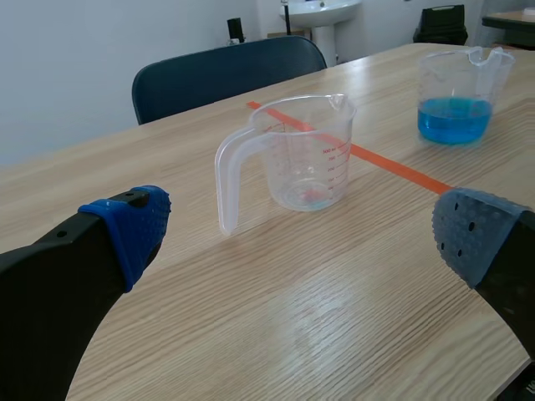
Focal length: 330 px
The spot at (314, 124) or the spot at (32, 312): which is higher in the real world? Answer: The spot at (32, 312).
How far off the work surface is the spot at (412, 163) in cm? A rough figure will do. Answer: 0 centimeters.
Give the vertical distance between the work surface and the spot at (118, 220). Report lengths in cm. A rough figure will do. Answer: 14 centimeters.
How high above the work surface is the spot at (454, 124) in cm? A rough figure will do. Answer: 3 centimeters.
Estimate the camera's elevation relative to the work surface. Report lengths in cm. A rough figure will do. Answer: 19 centimeters.
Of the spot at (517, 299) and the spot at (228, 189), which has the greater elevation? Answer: The spot at (517, 299).
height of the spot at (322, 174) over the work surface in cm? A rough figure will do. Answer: 4 centimeters.
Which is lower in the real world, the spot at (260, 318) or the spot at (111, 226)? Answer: The spot at (260, 318).
